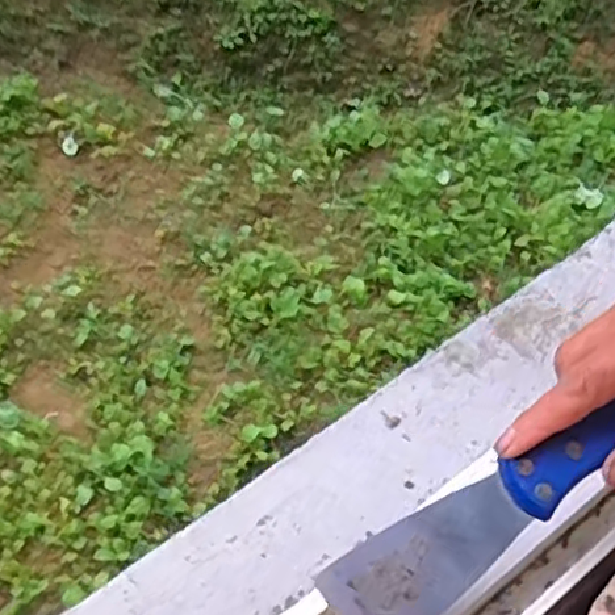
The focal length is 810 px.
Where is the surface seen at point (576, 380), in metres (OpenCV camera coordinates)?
(0.116, 0.032, 0.337)

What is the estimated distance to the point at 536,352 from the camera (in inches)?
20.06

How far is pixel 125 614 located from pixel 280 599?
0.08m

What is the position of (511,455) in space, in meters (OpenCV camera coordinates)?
(0.091, 0.066, 0.353)

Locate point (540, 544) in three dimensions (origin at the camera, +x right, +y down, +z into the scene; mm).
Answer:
(120, 122, 403)

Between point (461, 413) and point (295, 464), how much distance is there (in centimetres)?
10.5

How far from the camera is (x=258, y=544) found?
1.479 feet

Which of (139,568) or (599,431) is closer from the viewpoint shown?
(599,431)

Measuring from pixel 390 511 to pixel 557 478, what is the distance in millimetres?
127

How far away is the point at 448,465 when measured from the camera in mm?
464

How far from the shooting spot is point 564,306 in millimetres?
527

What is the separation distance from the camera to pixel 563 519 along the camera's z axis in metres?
0.40

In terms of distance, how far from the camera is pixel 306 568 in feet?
1.44

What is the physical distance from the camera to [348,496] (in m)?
0.46

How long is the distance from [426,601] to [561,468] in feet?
0.28

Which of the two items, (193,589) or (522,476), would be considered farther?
(193,589)

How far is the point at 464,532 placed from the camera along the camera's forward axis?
363 mm

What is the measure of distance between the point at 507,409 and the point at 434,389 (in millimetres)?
47

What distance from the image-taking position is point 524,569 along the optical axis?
0.40 m

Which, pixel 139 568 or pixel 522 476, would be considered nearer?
pixel 522 476

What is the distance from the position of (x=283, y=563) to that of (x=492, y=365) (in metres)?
0.18
